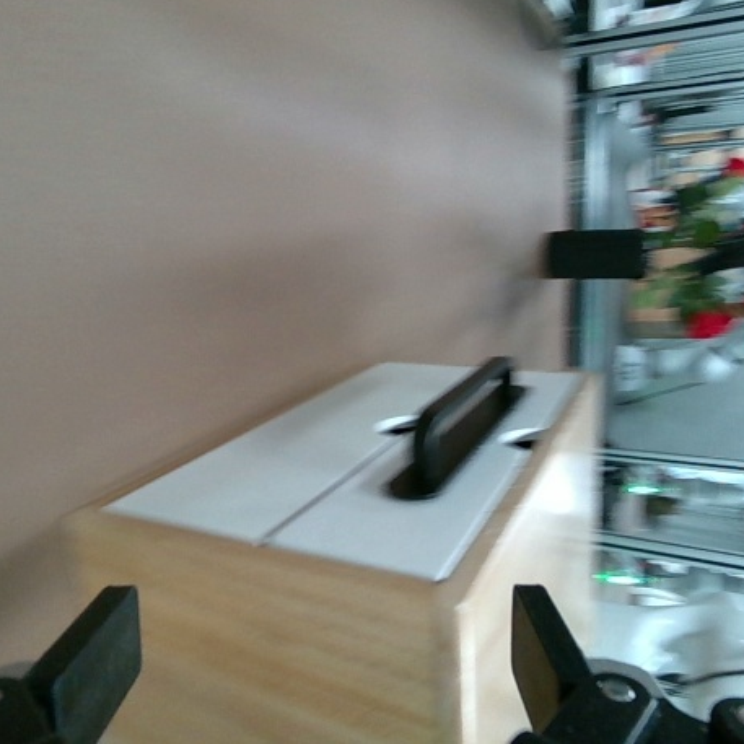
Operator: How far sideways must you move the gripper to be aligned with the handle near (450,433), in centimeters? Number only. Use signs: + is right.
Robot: 5.6
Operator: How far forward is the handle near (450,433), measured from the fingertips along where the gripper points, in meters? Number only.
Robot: 0.186
